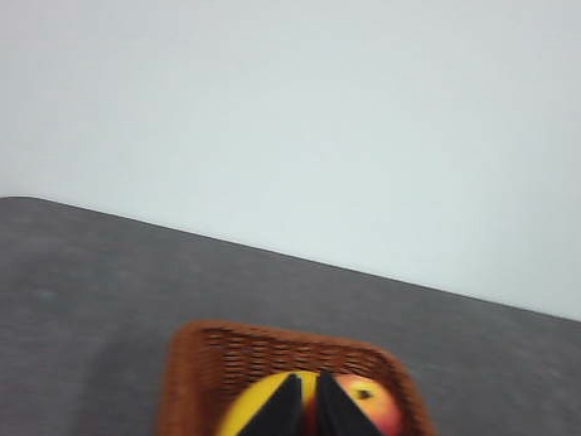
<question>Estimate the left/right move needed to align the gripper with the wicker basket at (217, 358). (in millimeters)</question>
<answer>76mm left</answer>
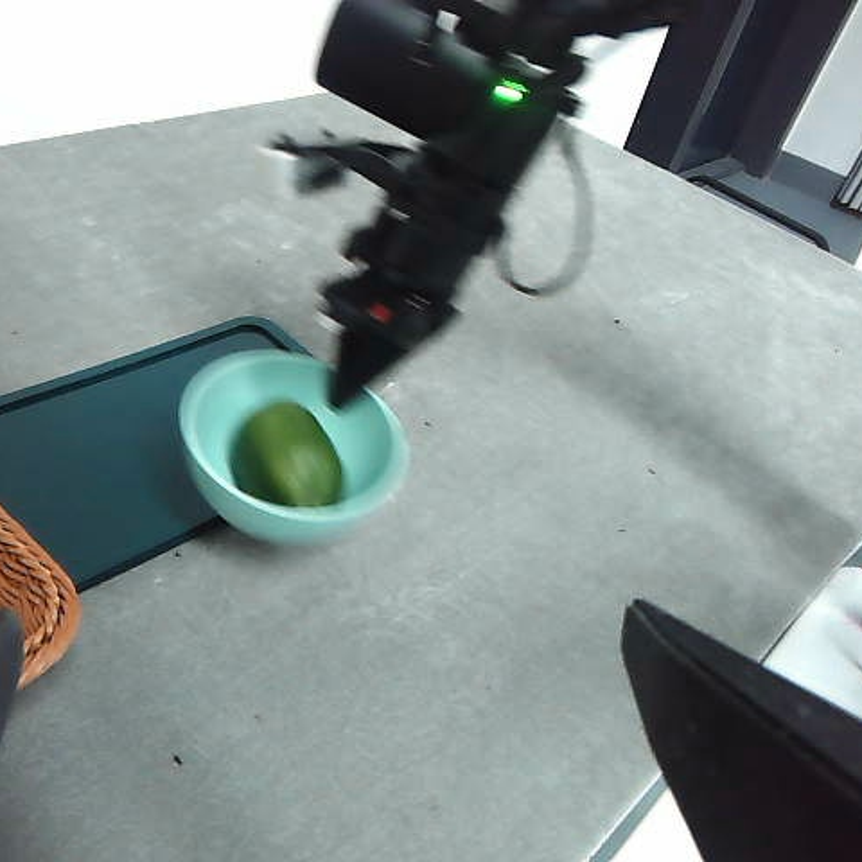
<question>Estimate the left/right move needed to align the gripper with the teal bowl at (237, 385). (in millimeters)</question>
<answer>56mm left</answer>
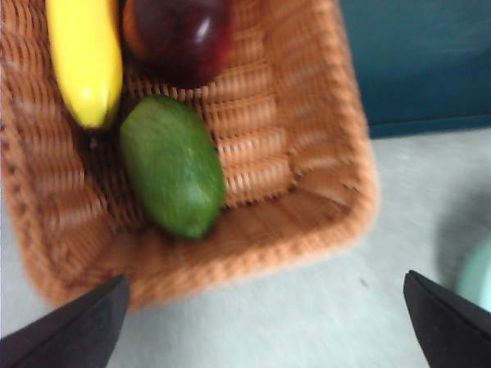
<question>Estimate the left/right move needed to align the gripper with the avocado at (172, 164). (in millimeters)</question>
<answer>52mm left</answer>
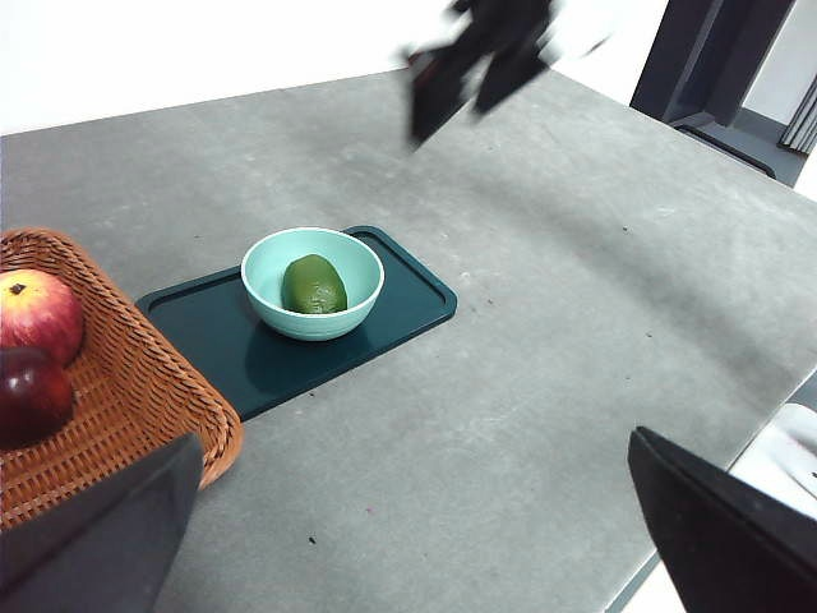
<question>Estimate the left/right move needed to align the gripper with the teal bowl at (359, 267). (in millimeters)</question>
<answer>56mm left</answer>
